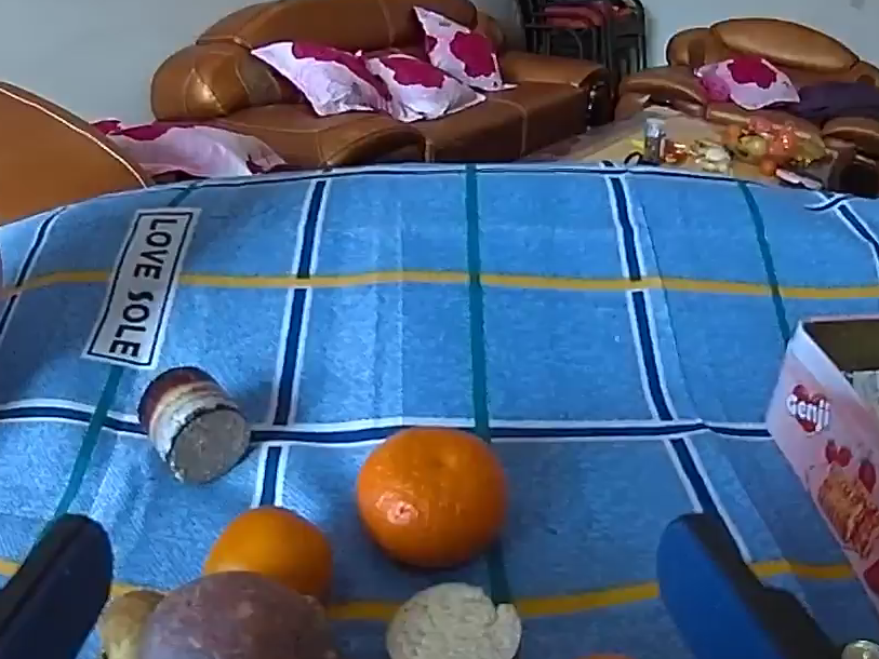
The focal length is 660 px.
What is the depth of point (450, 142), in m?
2.168
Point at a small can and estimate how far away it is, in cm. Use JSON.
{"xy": [192, 424], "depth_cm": 21.8}
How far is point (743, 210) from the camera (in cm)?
31.2
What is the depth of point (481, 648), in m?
0.141
